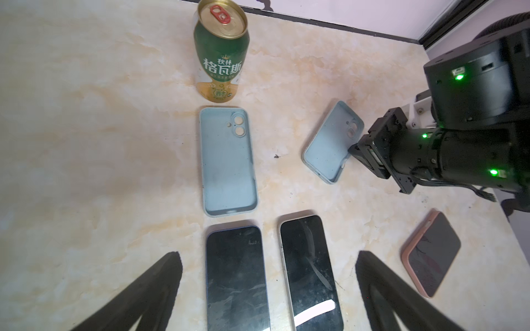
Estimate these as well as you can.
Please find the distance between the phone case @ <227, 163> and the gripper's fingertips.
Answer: 18.9 cm
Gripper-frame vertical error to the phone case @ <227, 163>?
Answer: 4.0 cm down
